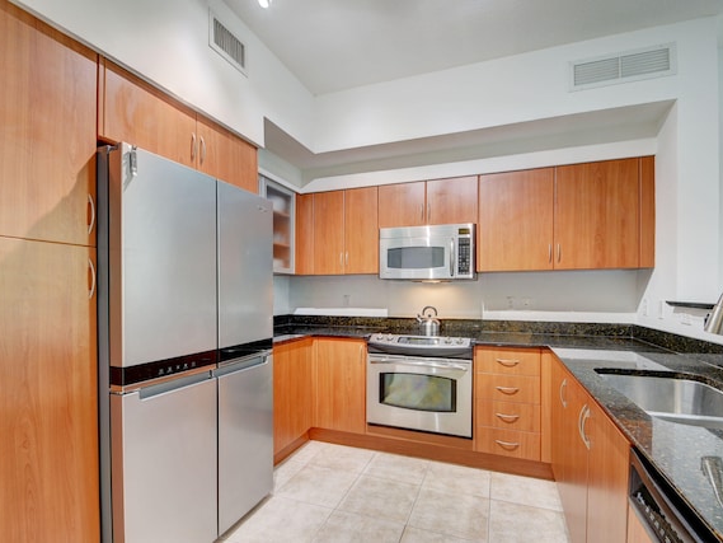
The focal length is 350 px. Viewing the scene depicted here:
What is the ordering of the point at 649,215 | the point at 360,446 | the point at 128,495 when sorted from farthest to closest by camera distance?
the point at 360,446
the point at 649,215
the point at 128,495

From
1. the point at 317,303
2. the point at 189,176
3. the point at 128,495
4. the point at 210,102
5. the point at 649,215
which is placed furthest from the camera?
the point at 317,303

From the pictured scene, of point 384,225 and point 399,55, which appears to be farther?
point 384,225

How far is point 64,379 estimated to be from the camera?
1264mm

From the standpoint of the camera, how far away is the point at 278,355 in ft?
8.09

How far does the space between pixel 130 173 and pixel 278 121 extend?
1.34m

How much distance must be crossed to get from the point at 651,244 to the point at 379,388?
84.8 inches

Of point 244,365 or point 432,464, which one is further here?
point 432,464

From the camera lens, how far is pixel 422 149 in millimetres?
2884

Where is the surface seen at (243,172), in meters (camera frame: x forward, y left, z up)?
(2.16, 0.72, 0.60)

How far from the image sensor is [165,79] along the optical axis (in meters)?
1.65

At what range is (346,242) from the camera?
3.15 metres

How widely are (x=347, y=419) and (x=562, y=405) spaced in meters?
1.57

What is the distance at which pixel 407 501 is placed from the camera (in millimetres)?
2086

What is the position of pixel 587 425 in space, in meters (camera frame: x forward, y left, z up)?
(1.33, -0.87, -0.59)

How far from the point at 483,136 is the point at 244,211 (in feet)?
6.00

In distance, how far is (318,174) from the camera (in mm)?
3340

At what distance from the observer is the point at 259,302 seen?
2023mm

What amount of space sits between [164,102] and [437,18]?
158 cm

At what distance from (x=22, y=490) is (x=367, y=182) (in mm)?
2703

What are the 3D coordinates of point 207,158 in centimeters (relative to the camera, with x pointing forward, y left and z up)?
(191, 82, 61)

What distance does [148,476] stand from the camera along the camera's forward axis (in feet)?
4.54

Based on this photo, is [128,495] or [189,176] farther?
[189,176]
